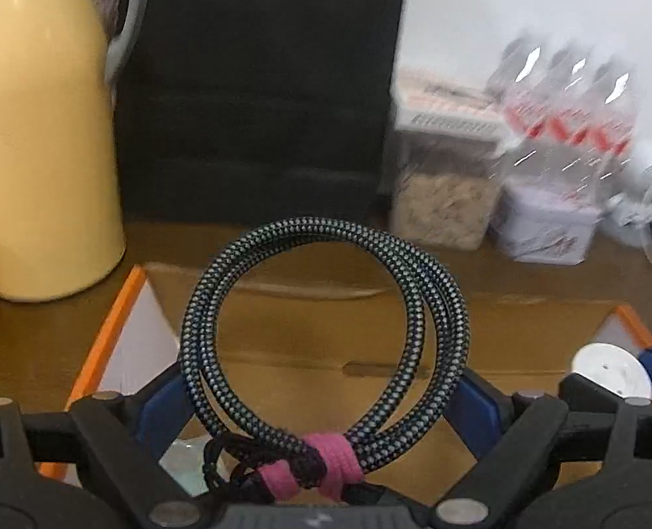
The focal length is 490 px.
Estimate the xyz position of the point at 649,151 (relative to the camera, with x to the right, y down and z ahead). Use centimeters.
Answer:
(40.7, -13.8, 50.6)

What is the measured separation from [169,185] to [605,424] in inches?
17.08

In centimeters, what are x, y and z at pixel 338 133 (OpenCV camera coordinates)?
(1.2, -11.7, 42.9)

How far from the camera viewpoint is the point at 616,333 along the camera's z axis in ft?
0.979

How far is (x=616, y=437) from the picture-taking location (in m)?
0.078

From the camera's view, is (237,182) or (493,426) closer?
(493,426)

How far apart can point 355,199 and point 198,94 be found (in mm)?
176

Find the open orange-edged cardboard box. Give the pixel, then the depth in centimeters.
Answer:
[514,331], 31.4 centimeters

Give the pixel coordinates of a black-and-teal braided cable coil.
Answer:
[324,331]

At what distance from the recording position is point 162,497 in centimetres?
6.4

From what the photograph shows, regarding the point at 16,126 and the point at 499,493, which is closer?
the point at 499,493

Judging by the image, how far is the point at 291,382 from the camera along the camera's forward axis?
0.312 meters

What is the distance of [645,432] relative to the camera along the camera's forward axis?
0.267ft

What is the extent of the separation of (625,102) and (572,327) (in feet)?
1.131

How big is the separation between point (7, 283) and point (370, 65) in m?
0.348

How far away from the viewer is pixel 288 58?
1.294 ft

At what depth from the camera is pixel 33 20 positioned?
249 mm

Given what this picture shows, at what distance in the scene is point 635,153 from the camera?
0.515 meters

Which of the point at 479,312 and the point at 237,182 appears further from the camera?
the point at 237,182
